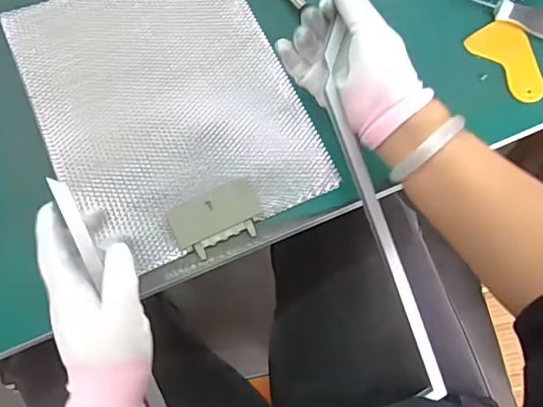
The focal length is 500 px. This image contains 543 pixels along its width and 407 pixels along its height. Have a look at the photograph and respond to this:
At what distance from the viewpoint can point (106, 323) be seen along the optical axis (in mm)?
363

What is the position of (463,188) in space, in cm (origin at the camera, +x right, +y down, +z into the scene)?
(14.9, -1.2, 38.4)

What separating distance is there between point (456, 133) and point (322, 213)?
155mm

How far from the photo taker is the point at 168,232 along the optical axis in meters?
0.488

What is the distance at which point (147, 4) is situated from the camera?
0.565m

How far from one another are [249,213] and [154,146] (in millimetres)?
122

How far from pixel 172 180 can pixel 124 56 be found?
0.500 feet

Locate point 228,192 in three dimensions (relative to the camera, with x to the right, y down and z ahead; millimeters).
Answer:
(-43, -11, 501)

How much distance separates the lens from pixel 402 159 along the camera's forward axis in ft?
1.363

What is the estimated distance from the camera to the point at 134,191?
19.72 inches

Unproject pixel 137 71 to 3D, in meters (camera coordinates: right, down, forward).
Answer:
(-0.143, -0.140, 0.542)

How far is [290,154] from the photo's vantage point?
0.511 m

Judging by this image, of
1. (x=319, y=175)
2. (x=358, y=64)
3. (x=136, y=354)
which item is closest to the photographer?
(x=136, y=354)

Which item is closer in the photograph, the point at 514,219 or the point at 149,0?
the point at 514,219

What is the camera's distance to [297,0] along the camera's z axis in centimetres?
55.9

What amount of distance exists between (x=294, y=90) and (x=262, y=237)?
0.157 meters

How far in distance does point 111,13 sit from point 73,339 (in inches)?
14.36

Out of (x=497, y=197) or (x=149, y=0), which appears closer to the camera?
(x=497, y=197)

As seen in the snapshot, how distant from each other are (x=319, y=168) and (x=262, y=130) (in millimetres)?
72

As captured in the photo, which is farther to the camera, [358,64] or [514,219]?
[358,64]

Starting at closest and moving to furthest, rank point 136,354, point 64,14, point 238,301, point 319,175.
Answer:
point 136,354, point 319,175, point 64,14, point 238,301

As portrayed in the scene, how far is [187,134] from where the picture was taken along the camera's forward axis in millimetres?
525

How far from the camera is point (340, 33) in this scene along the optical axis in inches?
17.11
